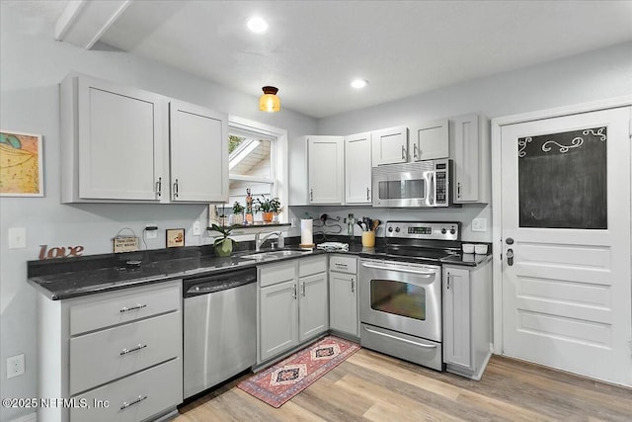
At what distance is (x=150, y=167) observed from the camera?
229 centimetres

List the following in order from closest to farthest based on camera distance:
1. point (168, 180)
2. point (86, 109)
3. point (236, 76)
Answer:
point (86, 109) < point (168, 180) < point (236, 76)

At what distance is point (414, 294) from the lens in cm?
278

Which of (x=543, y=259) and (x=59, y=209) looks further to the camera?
(x=543, y=259)

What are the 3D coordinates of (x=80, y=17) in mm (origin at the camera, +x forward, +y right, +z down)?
(1894, -1412, -1160)

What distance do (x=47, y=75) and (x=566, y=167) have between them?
12.9 feet

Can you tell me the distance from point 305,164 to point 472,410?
2760mm

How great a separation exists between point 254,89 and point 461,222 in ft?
8.21

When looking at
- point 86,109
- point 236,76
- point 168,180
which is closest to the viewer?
point 86,109

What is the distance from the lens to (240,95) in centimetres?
330

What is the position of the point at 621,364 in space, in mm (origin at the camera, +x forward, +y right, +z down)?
(2412, 2334, 1169)

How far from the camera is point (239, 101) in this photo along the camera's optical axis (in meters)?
3.29

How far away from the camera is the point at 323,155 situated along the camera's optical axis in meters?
3.74

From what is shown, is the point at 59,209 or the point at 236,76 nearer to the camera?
the point at 59,209

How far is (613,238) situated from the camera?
2.45m

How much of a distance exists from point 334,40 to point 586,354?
3165 millimetres

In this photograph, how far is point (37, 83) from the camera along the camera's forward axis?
2.05 meters

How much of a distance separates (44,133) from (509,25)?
3.19m

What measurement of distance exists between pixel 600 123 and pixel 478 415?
7.83ft

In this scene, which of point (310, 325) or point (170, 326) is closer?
point (170, 326)

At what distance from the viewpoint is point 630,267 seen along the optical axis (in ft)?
7.84

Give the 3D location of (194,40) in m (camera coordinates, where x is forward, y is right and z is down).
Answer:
(2.30, -0.89, -1.24)

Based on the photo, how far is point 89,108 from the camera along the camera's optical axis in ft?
6.63
